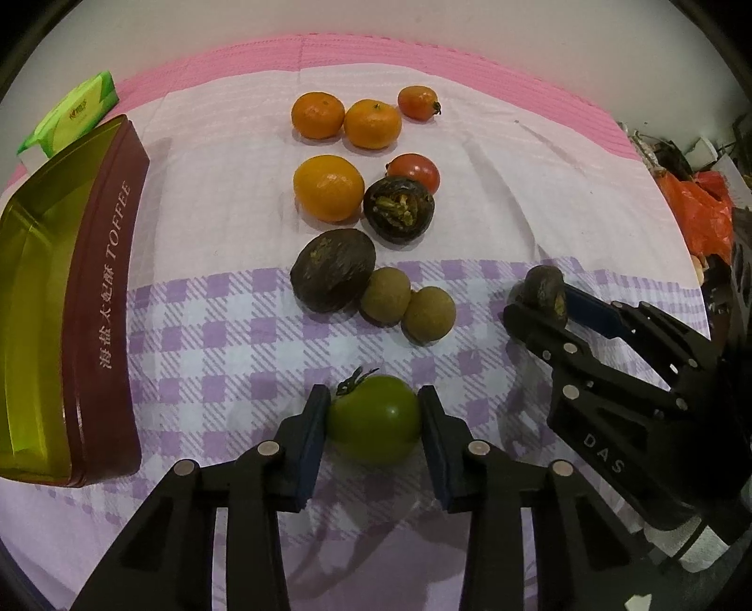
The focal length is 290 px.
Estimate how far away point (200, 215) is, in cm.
14.3
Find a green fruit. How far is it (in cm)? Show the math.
Pixel: (385, 300)
Endpoints: (375, 321), (399, 269)
Span in the image = √((399 - 375)² + (321 - 269)²) = 57 px
True span ≈ 2.6 cm
Distance from the camera = focal length · true span / span in the image = 290 · 2.6 / 57 = 13.2 cm
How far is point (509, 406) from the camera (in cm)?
13.7
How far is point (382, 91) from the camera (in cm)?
20.7
